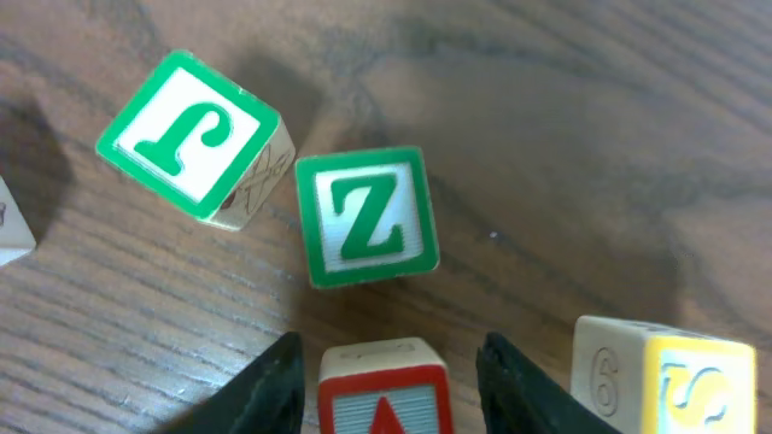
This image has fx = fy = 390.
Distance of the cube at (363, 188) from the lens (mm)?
Roughly 90 millimetres from the viewpoint.

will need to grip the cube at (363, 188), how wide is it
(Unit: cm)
Somewhere near 2.9 centimetres.

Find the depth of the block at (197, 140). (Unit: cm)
8.6 centimetres.

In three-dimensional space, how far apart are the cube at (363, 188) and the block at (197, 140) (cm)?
Approximately 3.8 centimetres.

